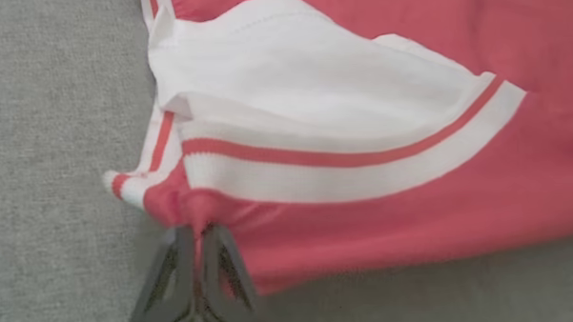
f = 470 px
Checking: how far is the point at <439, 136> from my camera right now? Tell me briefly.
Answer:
The point at <439, 136> sits about 17.9 cm away.
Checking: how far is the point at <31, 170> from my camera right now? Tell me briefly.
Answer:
The point at <31, 170> sits about 13.4 cm away.
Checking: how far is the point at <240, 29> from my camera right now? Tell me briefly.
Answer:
The point at <240, 29> sits about 19.6 cm away.
